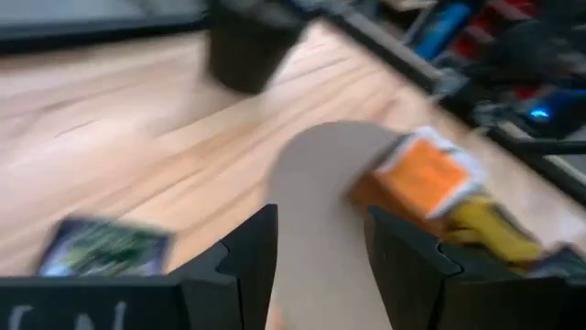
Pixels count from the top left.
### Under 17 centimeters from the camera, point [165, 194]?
No.

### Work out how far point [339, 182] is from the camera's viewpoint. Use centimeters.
31.2 centimeters.

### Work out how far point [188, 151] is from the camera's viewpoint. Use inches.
10.2 inches.

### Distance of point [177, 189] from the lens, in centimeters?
23.1 centimeters.

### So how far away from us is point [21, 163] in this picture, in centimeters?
19.6 centimeters.

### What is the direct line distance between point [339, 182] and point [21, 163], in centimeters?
25.8 centimeters.

